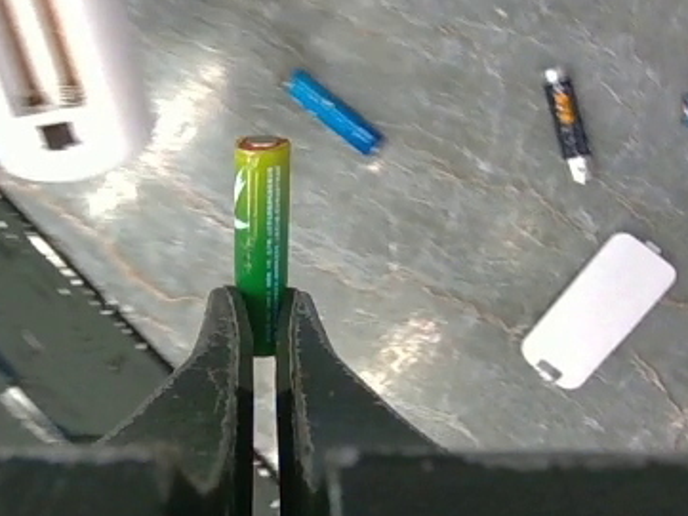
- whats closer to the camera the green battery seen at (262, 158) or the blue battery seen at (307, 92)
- the green battery
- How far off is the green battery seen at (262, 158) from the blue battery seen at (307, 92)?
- They're about 158 mm apart.
